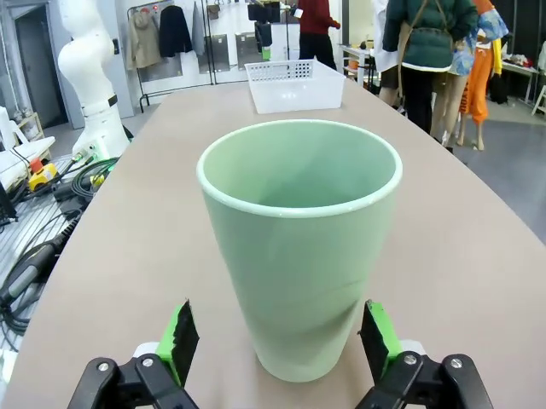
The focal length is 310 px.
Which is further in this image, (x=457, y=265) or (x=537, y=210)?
(x=537, y=210)

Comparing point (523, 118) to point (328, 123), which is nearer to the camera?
point (328, 123)

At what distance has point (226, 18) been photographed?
10.514 feet

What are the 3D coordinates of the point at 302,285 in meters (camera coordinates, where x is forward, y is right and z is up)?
(0.120, 0.011, -0.027)

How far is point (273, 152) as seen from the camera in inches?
6.77

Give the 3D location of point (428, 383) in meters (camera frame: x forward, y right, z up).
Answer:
(0.082, 0.050, -0.054)

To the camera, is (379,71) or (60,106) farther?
(60,106)

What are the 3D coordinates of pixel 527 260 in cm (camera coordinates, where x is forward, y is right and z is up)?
(27.1, 29.3, -5.1)

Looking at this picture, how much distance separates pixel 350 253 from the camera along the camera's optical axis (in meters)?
0.114

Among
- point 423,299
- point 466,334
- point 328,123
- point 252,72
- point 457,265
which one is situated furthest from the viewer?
point 252,72

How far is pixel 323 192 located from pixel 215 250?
17.2 cm

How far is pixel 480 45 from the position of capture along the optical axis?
5.703 ft

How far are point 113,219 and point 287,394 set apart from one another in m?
0.310

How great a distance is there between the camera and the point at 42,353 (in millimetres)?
211

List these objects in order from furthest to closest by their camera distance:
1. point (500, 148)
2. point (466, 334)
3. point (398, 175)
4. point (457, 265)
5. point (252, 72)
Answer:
point (500, 148) → point (252, 72) → point (457, 265) → point (466, 334) → point (398, 175)

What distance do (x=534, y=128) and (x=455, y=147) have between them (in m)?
1.971

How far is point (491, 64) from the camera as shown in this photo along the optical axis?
1.871m

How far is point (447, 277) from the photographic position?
269mm

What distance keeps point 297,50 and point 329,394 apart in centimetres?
401.2

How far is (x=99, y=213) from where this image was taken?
387mm

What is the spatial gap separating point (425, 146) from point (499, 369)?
41.7 cm

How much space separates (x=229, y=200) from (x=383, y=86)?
2.398 meters

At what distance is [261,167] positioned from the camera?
0.568 feet
